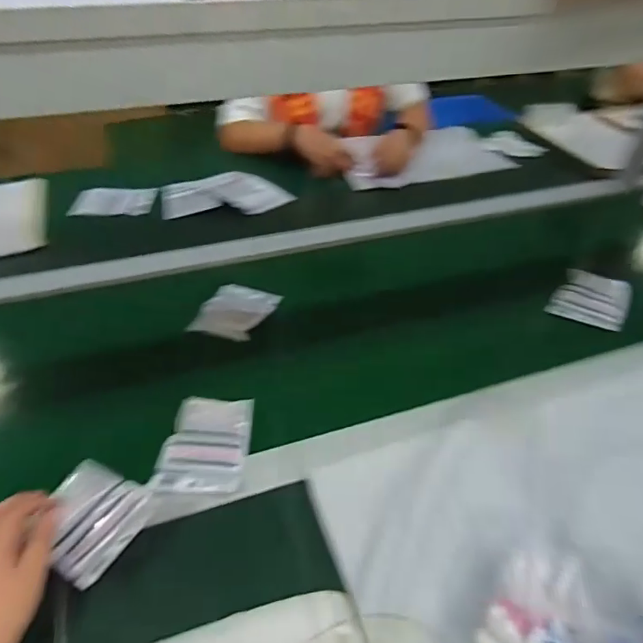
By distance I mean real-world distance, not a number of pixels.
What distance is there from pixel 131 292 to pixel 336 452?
43.9 centimetres

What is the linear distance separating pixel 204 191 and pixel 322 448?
63.0cm

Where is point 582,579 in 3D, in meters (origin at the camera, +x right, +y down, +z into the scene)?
(0.229, 0.226, 0.430)

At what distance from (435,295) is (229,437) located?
0.38 meters

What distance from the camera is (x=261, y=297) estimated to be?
2.661ft

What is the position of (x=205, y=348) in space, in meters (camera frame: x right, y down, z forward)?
(-0.201, 0.047, 0.846)

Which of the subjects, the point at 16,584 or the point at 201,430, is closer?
the point at 16,584

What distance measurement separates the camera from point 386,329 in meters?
0.81

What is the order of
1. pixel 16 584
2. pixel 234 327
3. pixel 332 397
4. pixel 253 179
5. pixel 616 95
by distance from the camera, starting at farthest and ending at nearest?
1. pixel 616 95
2. pixel 253 179
3. pixel 332 397
4. pixel 234 327
5. pixel 16 584

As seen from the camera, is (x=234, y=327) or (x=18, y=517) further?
(x=234, y=327)

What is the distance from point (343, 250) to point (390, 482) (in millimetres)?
411

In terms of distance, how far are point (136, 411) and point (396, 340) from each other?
44.5 cm

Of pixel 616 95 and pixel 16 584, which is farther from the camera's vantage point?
pixel 616 95

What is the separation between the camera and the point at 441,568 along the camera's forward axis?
18.92 inches

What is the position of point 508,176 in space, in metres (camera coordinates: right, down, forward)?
(0.446, -0.345, 1.165)

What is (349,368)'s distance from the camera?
2.744ft

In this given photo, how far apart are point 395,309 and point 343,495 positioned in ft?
1.14

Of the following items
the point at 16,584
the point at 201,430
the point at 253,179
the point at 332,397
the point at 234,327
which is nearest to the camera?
the point at 16,584

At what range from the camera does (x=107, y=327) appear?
79.2 cm

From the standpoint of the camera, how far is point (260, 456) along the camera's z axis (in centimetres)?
57.7

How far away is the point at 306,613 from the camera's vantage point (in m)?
0.46

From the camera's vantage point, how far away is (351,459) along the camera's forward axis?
593 millimetres

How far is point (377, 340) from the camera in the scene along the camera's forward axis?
82.0cm
